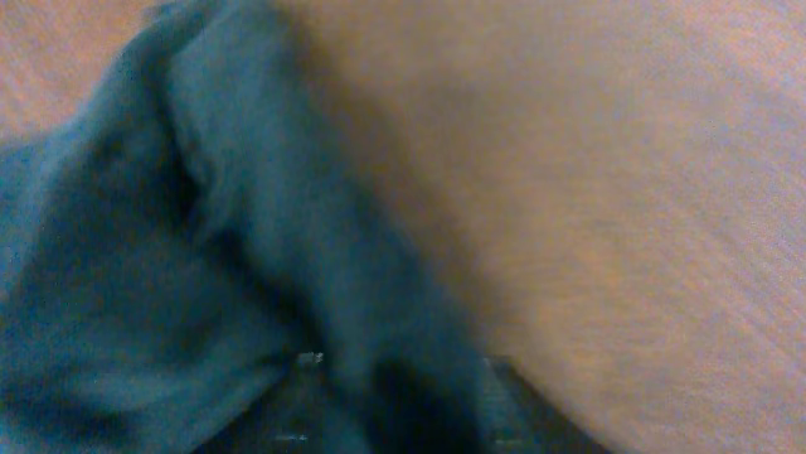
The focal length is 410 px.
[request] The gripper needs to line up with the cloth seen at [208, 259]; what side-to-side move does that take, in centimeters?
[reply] 5.9 centimeters left
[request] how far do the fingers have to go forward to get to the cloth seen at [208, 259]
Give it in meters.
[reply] 0.037 meters
